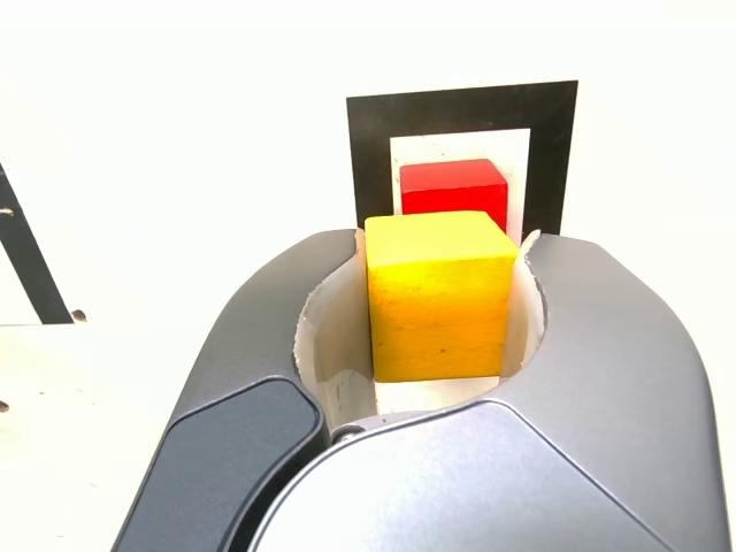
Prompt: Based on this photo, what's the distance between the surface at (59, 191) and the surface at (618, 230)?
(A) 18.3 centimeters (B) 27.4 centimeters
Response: (B)

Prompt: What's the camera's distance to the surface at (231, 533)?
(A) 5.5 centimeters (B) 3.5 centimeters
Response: (A)

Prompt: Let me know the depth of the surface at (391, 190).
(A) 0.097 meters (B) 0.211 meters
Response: (B)

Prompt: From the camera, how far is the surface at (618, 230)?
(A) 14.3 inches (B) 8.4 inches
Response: (B)

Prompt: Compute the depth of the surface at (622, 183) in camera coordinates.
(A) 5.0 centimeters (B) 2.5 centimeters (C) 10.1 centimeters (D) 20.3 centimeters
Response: (D)

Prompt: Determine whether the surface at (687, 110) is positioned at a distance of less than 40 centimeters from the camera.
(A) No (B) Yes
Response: (B)

